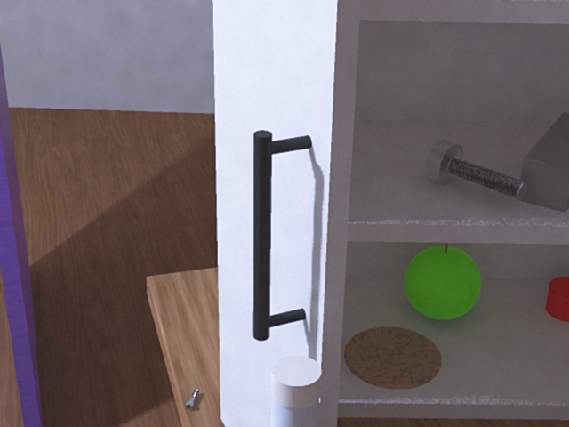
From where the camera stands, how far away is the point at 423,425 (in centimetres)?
88.6

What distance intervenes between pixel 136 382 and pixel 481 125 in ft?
4.794

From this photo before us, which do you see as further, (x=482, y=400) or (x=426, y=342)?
(x=426, y=342)

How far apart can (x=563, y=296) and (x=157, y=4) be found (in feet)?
8.842

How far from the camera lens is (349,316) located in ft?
3.304

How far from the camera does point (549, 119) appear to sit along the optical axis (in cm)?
98.6

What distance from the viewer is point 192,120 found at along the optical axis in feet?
11.755

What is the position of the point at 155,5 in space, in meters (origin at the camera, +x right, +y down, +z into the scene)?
(-0.462, -0.741, 3.453)

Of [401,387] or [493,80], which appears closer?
[401,387]

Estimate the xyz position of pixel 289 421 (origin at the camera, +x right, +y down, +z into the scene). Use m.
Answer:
(0.003, 0.125, 0.584)

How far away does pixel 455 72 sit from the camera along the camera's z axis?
96.1 centimetres

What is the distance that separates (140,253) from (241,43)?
213.6 cm

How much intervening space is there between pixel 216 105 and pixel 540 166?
0.923ft

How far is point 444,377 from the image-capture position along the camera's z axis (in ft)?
3.021

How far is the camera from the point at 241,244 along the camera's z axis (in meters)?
0.737

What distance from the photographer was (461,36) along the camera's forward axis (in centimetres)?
94.3

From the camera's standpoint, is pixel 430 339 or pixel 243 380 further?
pixel 430 339
